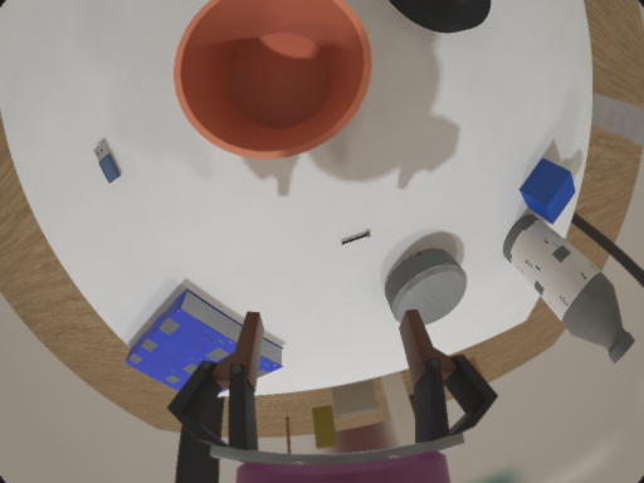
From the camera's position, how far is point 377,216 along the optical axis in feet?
0.67

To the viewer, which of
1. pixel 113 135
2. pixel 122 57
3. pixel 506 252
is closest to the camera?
pixel 122 57

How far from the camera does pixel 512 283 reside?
0.29 m

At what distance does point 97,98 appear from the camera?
115mm

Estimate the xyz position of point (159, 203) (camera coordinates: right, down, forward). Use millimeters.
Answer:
(-135, -32, 173)

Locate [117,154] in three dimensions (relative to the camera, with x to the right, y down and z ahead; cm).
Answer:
(-16.6, -7.1, 14.4)

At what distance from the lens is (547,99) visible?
14.8cm

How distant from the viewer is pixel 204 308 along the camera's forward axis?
9.05 inches

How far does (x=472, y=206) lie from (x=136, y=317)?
40.6cm

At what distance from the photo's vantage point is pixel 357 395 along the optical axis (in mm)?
2181

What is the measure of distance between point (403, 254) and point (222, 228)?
0.547 ft

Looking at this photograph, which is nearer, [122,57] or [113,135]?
[122,57]

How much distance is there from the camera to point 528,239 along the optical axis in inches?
8.03

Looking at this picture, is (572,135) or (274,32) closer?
(274,32)

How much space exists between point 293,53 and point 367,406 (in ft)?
8.72

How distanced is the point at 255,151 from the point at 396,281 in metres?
0.18

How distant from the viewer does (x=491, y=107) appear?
0.16m
